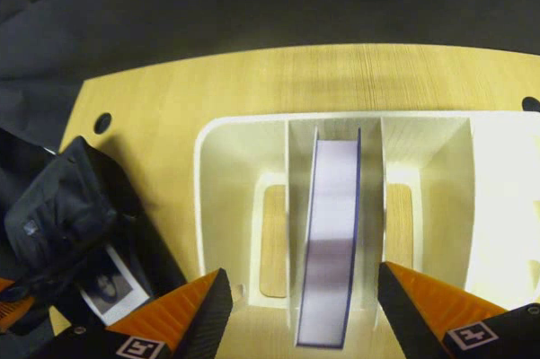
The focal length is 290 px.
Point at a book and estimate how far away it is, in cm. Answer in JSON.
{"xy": [329, 237], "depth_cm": 16.4}
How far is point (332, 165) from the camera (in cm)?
18.1
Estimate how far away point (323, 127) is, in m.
0.25
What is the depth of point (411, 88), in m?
0.44
